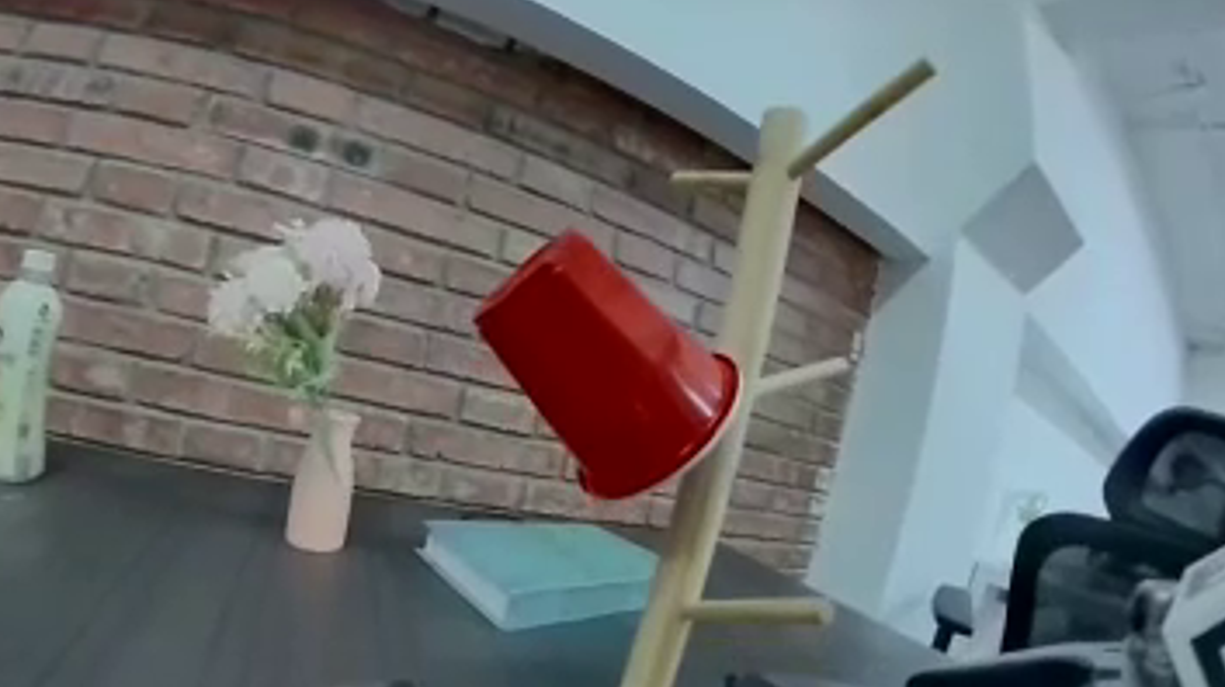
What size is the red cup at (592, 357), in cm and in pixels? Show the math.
Actual size ≈ 8.1 cm
Endpoints: (510, 276), (695, 460)
Size in pixels = sqrt((695 - 510)^2 + (460 - 276)^2) = 261 px
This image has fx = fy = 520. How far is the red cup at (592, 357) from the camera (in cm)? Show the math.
Depth = focal length * actual size / size in pixels = 520 * 8.1 / 261 = 16.1 cm
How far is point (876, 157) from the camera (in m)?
0.85
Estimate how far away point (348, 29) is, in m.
0.59
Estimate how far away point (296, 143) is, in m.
0.59
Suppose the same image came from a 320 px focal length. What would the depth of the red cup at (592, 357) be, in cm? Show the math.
Depth = focal length * actual size / size in pixels = 320 * 8.1 / 261 = 9.9 cm
